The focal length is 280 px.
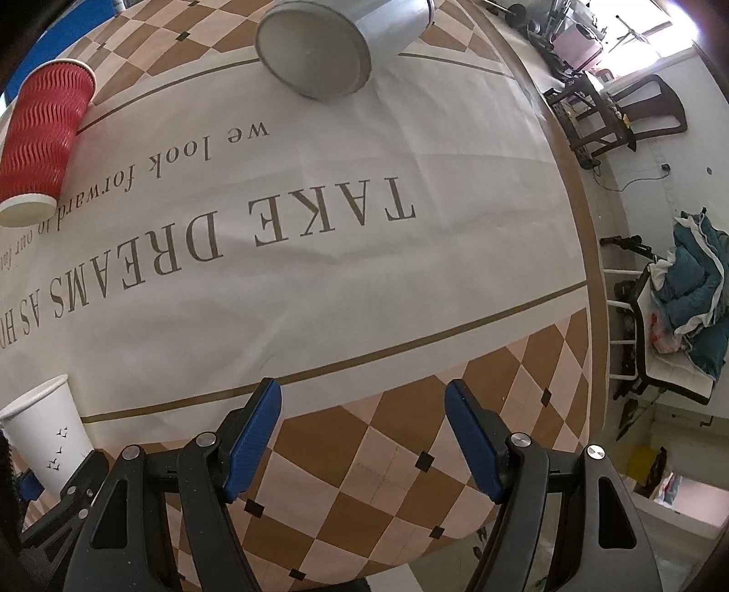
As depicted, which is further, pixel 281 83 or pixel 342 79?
pixel 281 83

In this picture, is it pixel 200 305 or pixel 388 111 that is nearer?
pixel 200 305

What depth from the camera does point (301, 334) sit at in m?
0.149

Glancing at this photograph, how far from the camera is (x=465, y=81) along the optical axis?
0.606ft

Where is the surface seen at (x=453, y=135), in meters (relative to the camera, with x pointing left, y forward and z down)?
(-0.066, 0.177, -0.119)

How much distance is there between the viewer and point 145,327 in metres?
0.127

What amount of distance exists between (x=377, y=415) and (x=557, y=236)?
207 millimetres

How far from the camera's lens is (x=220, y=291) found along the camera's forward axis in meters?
0.139

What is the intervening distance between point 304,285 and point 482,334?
0.119 meters

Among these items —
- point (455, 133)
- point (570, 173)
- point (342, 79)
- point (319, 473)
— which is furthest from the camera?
point (570, 173)

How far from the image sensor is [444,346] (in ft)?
0.554

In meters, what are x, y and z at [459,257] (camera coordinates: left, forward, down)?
(-0.061, 0.173, -0.025)

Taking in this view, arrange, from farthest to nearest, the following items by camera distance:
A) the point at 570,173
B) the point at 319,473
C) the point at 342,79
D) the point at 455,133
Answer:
the point at 570,173 → the point at 455,133 → the point at 319,473 → the point at 342,79

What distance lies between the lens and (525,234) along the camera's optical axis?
0.189 metres

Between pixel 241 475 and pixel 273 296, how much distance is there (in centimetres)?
9.9

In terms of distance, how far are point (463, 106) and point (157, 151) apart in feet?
0.750

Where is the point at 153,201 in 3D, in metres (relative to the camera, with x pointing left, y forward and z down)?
(0.128, 0.129, -0.059)

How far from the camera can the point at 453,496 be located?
0.557ft

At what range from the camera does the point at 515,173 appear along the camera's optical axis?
7.49 inches

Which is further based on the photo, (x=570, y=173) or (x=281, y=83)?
(x=570, y=173)

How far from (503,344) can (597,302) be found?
14.6cm

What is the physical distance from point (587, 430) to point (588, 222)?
22.6 cm

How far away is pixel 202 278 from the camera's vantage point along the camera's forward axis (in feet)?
0.449
